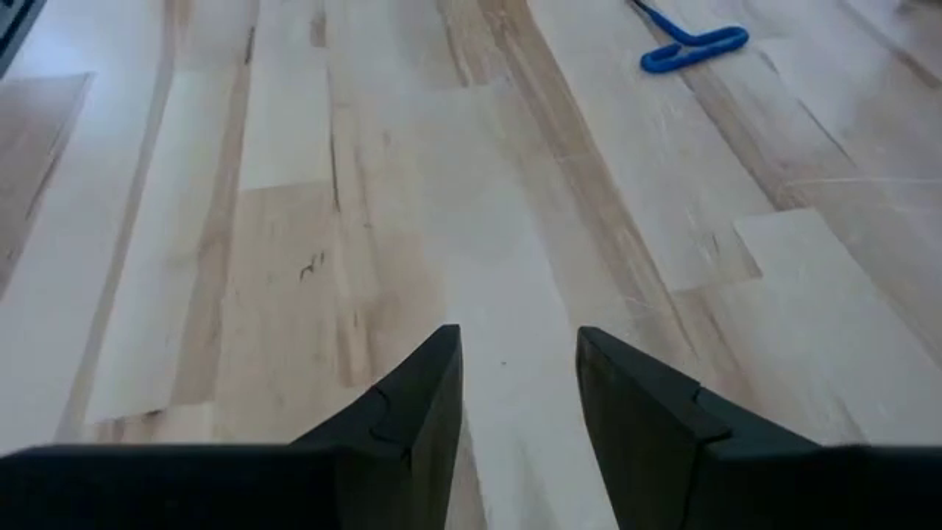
Horizontally speaking, is the blue T-handled key at column 727, row 39 right of the tool tip? Reply YES or NO.
Answer: YES
How much farther forward along the gripper's pointing direction is the blue T-handled key at column 727, row 39 than the fingertips? Use mm.
Answer: 236 mm
Please tell me if, in the camera image, the end effector must shift up or down to be aimed at the blue T-handled key at column 727, row 39.
Answer: Up
